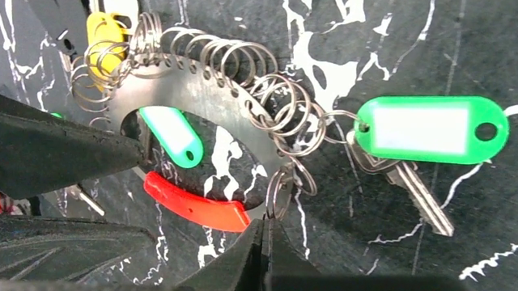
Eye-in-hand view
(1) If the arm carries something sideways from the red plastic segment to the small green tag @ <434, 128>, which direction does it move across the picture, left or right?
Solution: right
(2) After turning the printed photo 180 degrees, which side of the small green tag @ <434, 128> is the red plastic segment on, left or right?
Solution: right
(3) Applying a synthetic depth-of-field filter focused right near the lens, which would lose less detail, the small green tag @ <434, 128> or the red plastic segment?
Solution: the small green tag
